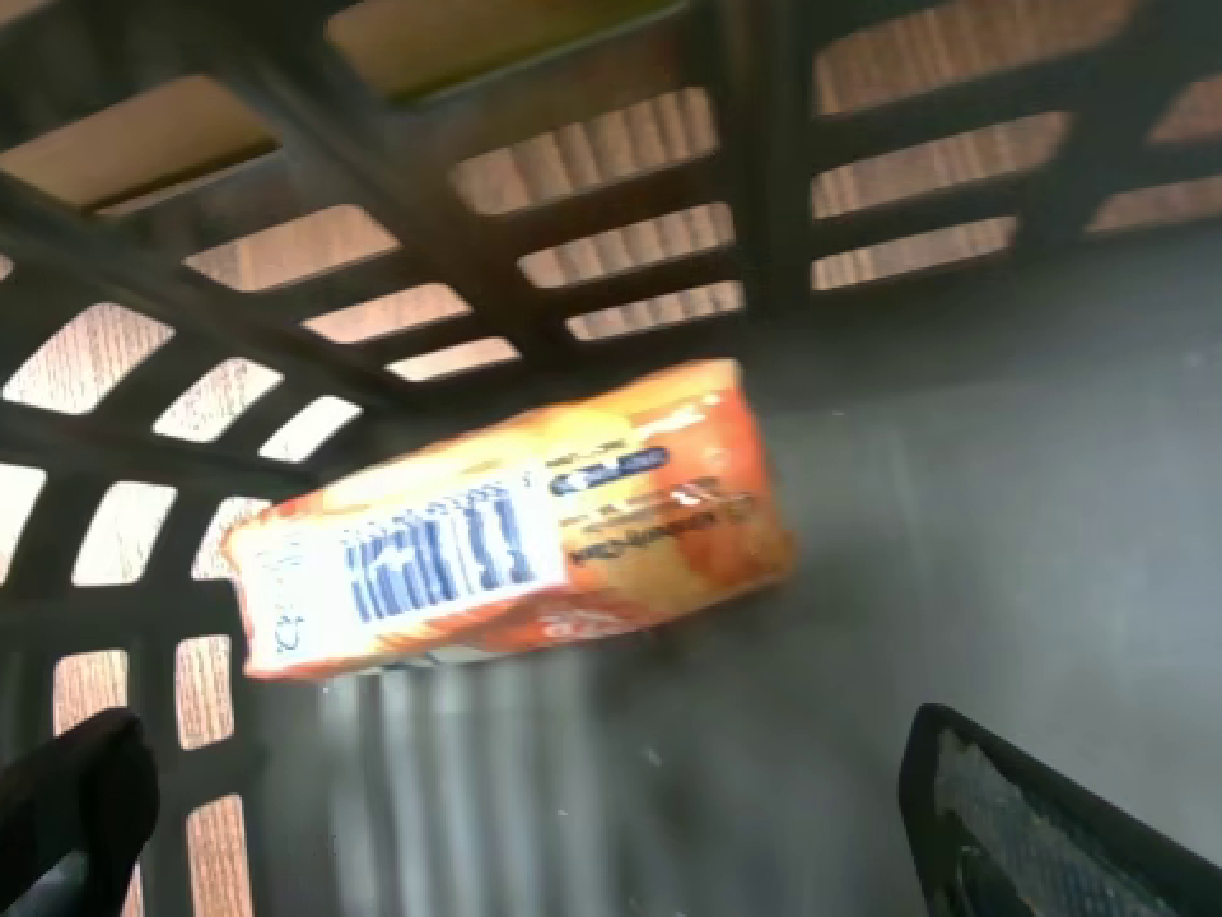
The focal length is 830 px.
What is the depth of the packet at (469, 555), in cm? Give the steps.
Real span ≈ 7.2 cm
Opposite edges: (244, 624), (765, 465)
Span in pixels = √((765 - 244)² + (624 - 465)²) = 545 px
Depth = focal length × real span / span in pixels = 830 × 7.2 / 545 = 11.0 cm
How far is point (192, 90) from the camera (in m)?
0.067
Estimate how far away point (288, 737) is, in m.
0.162
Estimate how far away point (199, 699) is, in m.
0.144
